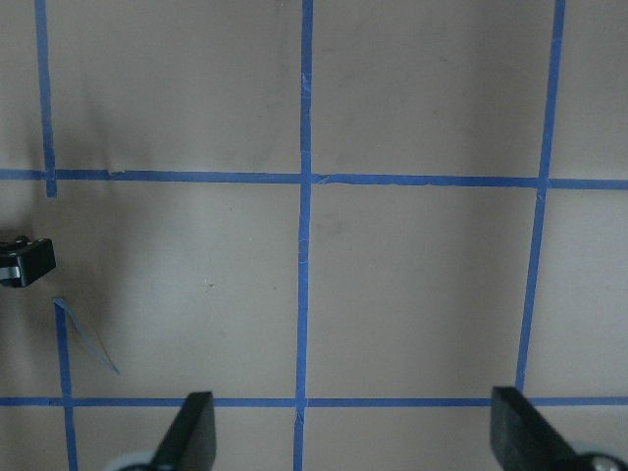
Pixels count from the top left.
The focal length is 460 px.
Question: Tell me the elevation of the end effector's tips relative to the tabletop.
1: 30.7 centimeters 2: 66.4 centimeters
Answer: 1

